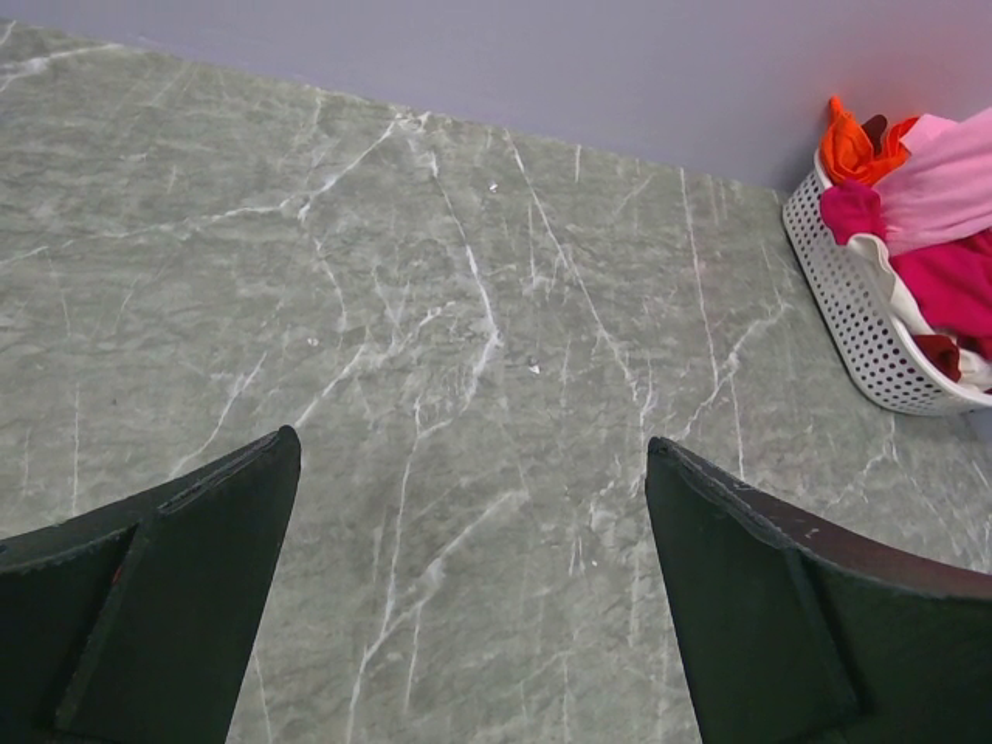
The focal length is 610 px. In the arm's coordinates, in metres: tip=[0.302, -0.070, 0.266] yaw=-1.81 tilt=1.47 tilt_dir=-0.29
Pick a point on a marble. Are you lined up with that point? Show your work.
Marble: at (476, 309)
Going straight down, the gripper lands at: (309, 626)
Error right in the picture ≈ 0.091 m
Error up in the picture ≈ 0.255 m
Picture right, in the arm's axes = (cos(yaw), sin(yaw)) = (cos(-1.81), sin(-1.81)) = (-0.237, -0.972)
Picture up, in the arm's axes = (-sin(yaw), cos(yaw)) = (0.972, -0.237)
Move = error right × picture right + error up × picture up = 0.091 × (-0.237, -0.972) + 0.255 × (0.972, -0.237) = (0.226, -0.149) m
New position = tip + move = (0.302, -0.070) + (0.226, -0.149) = (0.528, -0.219) m
Length of the move = √(0.226² + (-0.149)²) = 0.271 m
Lined up (within 0.02 m)? 0.271 ≥ 0.02, so no
